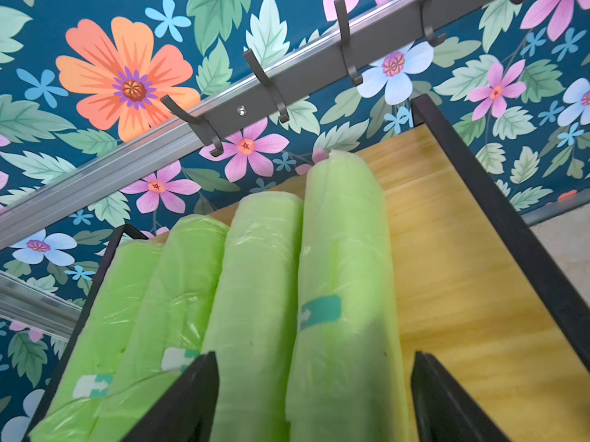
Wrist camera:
1. How far left or right of the fingertips is the lime green roll at (60, 434)? Tell me briefly.
Should be 4.9 in to the left.
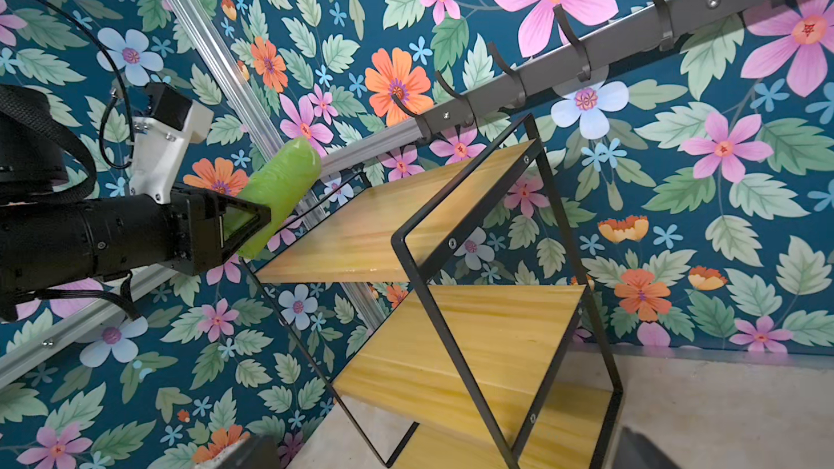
2. How far left or right of the fingertips is the green roll at (282, 181)? Tell me briefly.
Should be 5.6 in to the left.
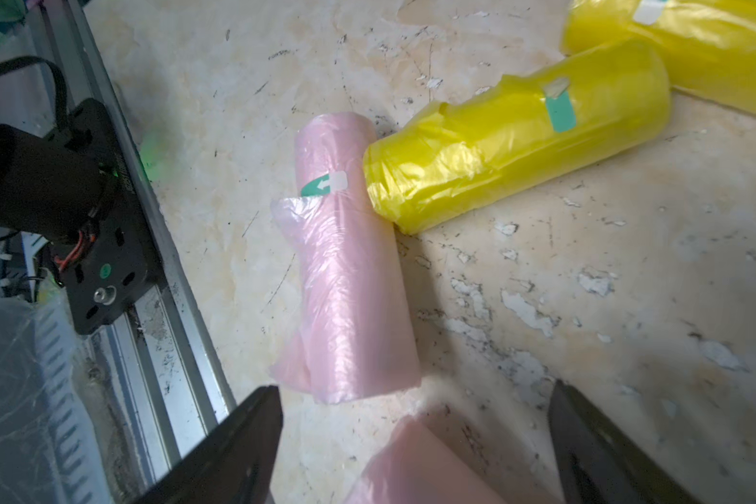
3. How far left or right of the fingertips is the yellow roll at (473, 151)? Tell me briefly.
Should be 1.1 in to the right.
